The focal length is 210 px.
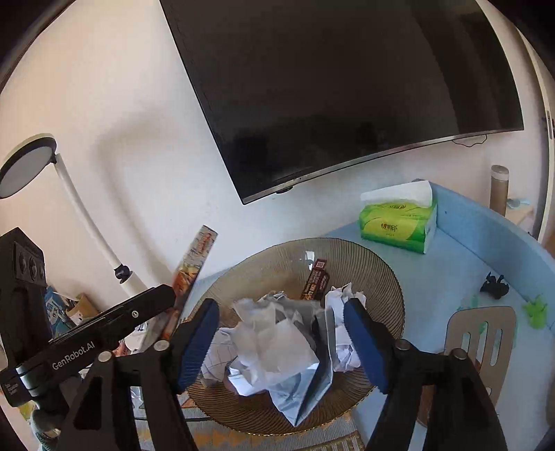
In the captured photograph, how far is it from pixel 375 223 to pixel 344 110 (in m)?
0.20

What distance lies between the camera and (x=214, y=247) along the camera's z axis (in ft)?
1.45

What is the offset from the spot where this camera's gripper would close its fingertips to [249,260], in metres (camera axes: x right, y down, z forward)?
(-0.048, -0.014, 0.208)

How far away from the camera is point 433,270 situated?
26.8 centimetres

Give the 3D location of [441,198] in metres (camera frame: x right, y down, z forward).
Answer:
(0.293, -0.086, 0.301)

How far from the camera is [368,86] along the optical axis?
0.758ft

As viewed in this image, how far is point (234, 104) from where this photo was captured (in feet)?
0.76

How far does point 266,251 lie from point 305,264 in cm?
6.5

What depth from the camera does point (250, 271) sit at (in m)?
0.34

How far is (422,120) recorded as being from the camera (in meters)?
0.26

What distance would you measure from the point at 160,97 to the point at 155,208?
8.83 inches

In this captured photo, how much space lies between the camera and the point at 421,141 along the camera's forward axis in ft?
0.91

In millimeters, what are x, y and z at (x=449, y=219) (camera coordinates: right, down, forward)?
(306, -48, 296)

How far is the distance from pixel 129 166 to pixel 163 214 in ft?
0.42

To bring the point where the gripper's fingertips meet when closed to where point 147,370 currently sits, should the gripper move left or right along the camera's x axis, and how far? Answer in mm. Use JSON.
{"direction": "left", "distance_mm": 47}

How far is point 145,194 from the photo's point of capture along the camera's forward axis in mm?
361

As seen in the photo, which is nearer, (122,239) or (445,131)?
(445,131)

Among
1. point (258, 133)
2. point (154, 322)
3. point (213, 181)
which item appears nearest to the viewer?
point (154, 322)

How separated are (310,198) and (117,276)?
441 millimetres

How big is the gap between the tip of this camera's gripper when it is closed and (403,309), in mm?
118

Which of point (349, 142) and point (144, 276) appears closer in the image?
point (349, 142)

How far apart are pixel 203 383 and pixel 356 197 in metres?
0.43

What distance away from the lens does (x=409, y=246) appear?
12.27 inches

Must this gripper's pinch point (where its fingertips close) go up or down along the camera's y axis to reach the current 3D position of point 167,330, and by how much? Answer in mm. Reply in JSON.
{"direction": "down", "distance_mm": 29}

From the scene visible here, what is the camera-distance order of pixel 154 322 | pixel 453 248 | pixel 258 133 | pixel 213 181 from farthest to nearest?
pixel 213 181
pixel 453 248
pixel 258 133
pixel 154 322

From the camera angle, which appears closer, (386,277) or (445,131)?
(386,277)

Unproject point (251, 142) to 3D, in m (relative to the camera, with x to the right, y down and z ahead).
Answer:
(-0.038, -0.139, 0.260)
